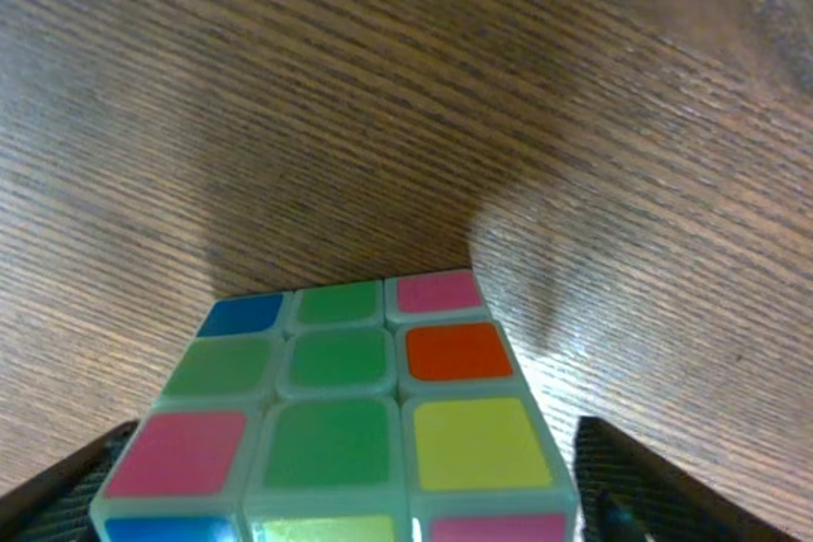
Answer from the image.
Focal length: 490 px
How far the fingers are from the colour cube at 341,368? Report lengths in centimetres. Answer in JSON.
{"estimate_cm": 2.7}
